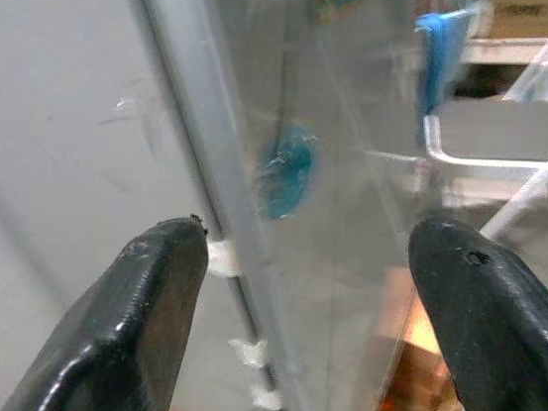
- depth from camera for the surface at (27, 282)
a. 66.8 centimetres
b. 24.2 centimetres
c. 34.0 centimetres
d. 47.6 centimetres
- a.
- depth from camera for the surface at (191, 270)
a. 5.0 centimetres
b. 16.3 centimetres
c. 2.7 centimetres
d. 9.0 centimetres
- d.
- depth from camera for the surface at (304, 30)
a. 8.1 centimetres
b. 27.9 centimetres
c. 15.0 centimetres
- b.
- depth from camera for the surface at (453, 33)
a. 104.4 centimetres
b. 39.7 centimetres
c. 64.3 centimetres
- a.
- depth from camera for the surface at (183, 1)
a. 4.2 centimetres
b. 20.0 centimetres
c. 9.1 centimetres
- b.
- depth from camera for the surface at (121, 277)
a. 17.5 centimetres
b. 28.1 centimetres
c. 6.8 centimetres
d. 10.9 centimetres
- c.
